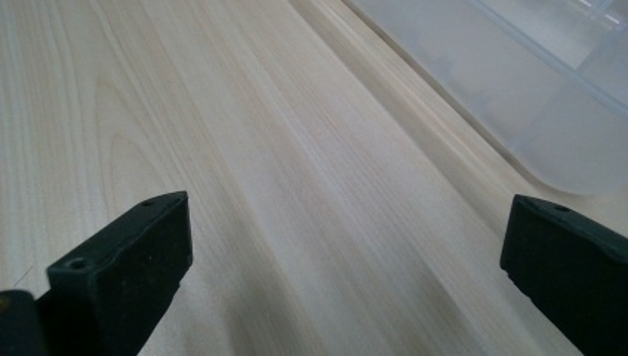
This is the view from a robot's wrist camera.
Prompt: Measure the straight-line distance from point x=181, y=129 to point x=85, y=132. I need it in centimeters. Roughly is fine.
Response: 5 centimeters

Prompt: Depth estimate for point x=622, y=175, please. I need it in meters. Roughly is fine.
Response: 0.12 meters

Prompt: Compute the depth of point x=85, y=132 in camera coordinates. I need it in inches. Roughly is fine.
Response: 6 inches

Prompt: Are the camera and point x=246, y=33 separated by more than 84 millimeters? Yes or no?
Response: Yes

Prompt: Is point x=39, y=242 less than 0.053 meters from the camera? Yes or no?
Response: No

